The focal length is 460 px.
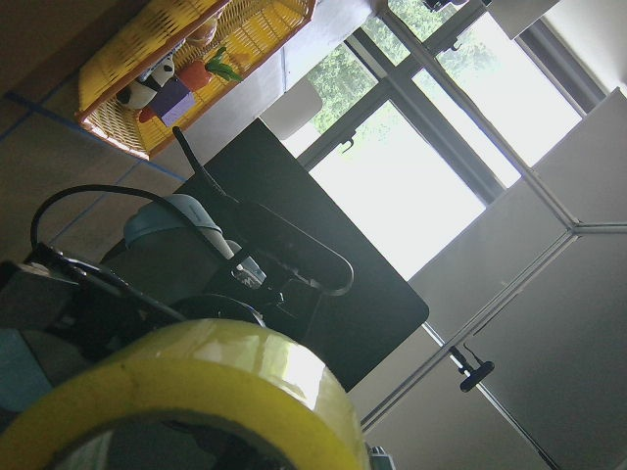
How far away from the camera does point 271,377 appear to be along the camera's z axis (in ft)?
0.37

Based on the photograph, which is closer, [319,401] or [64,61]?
[319,401]

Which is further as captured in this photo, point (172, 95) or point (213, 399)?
point (172, 95)

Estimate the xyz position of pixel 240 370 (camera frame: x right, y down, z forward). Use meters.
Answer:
(-0.018, 0.032, 0.110)

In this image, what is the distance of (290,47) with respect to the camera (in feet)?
3.59

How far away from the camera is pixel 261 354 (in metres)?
0.12

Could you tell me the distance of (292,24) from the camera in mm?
823

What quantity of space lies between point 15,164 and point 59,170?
110 mm

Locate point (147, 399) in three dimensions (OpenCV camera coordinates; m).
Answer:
(-0.039, 0.038, 0.107)

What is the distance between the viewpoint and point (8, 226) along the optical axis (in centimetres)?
76.2

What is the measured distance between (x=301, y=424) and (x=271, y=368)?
0.02m

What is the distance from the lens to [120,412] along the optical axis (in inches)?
4.23

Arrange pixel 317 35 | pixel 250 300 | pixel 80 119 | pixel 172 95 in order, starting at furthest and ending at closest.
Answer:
1. pixel 317 35
2. pixel 172 95
3. pixel 80 119
4. pixel 250 300

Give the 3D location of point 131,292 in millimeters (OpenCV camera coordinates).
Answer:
(-73, 22, 183)

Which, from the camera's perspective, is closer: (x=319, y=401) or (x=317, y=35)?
(x=319, y=401)

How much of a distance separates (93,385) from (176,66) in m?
0.72

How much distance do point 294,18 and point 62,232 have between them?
0.64m

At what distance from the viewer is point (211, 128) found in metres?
1.15

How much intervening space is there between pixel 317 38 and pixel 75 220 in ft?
2.45

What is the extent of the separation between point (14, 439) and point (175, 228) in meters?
0.29

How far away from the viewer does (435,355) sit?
4.647ft

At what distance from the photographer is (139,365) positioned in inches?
4.23

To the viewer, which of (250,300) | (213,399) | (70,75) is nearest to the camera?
(213,399)
